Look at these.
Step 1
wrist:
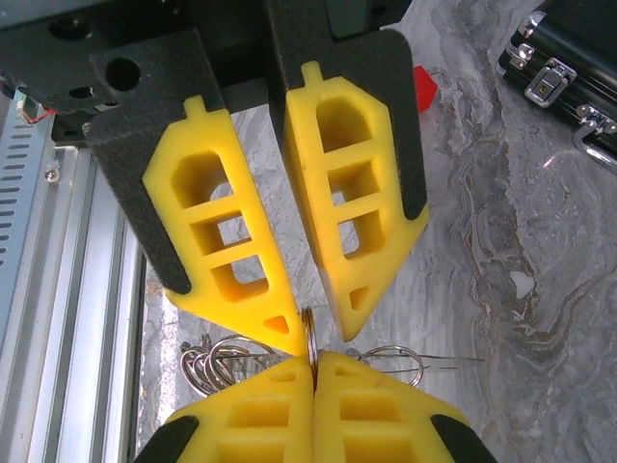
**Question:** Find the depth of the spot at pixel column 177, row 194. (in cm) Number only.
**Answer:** 7.7

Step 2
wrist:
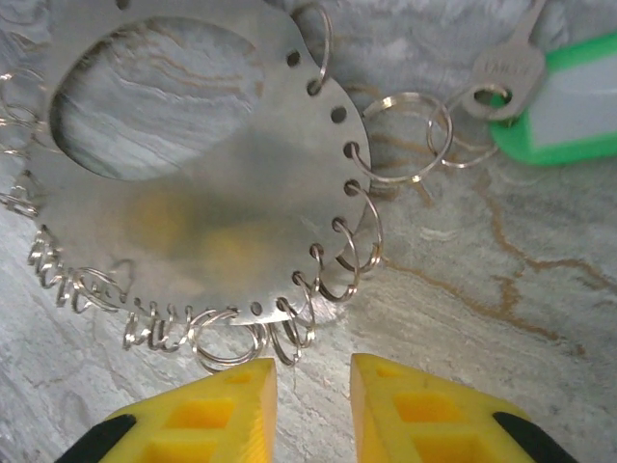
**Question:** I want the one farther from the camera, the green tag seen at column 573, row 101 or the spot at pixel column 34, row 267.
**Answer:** spot at pixel column 34, row 267

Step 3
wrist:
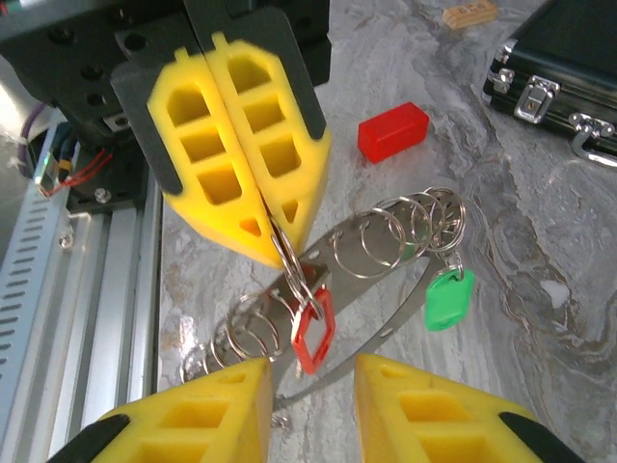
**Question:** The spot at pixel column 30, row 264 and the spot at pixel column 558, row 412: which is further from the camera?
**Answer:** spot at pixel column 30, row 264

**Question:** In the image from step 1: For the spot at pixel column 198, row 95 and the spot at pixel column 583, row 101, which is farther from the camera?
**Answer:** spot at pixel column 583, row 101

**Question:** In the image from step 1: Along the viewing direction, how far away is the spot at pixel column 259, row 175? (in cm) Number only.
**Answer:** 32.5

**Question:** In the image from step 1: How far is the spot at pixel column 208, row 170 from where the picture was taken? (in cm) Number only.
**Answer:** 8.3

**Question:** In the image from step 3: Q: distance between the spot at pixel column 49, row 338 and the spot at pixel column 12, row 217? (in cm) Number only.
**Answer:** 14.3

